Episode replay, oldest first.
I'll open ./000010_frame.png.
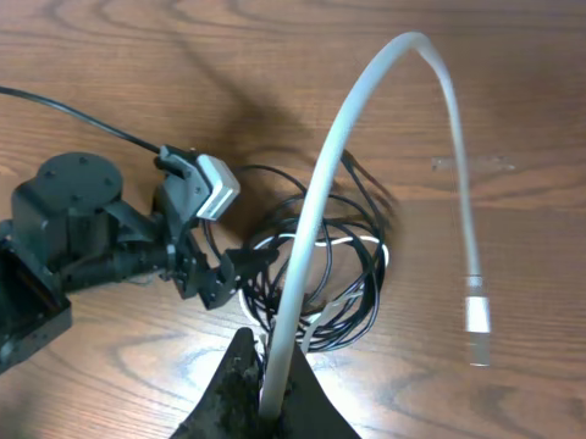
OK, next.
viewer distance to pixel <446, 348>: 43.0 centimetres
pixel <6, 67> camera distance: 54.8 centimetres
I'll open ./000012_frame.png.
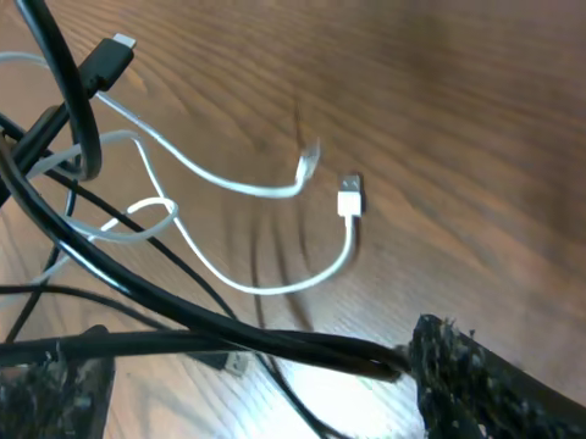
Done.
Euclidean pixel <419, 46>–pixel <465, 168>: 8.8 centimetres
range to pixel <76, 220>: 39.7 centimetres
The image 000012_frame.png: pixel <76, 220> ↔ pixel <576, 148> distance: 41.5 centimetres
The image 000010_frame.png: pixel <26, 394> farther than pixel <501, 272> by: 6.5 centimetres
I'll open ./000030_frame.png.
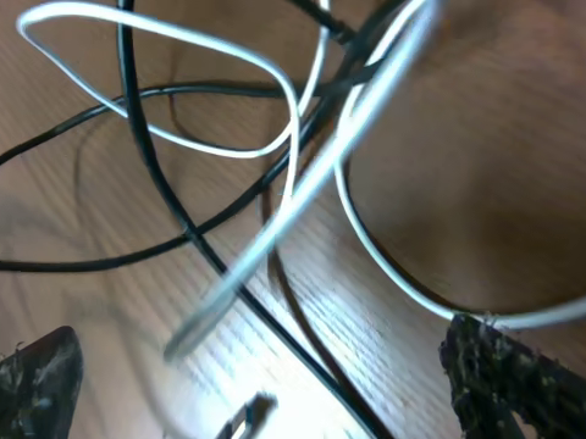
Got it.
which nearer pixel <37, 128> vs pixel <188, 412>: pixel <188, 412>
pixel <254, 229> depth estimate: 17.8 centimetres
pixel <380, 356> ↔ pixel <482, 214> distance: 6.4 centimetres
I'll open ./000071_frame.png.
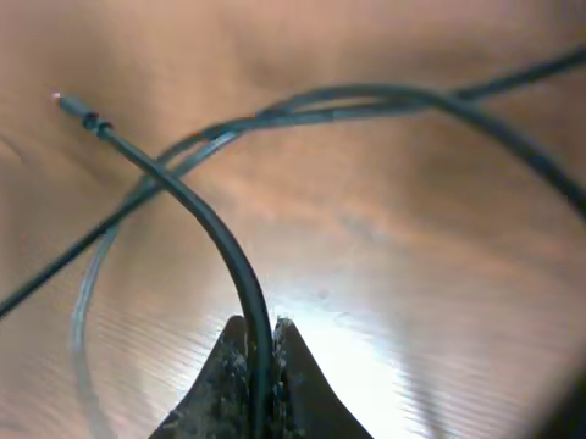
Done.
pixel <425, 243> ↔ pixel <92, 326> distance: 21.5 centimetres
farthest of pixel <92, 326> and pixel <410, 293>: pixel <92, 326>
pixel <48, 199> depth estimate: 27.2 centimetres
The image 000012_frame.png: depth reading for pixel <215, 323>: 8.7 centimetres
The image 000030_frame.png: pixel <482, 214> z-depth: 14.6 centimetres
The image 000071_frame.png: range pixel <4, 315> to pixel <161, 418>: 15.1 centimetres
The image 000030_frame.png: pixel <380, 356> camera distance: 15.6 centimetres
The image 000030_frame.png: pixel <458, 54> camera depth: 15.2 centimetres
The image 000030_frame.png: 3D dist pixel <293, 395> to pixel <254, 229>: 7.2 centimetres
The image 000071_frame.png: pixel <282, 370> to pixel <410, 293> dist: 14.1 centimetres
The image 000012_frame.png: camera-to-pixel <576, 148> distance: 21.0 centimetres
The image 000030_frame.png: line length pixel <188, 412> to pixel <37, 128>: 19.7 centimetres
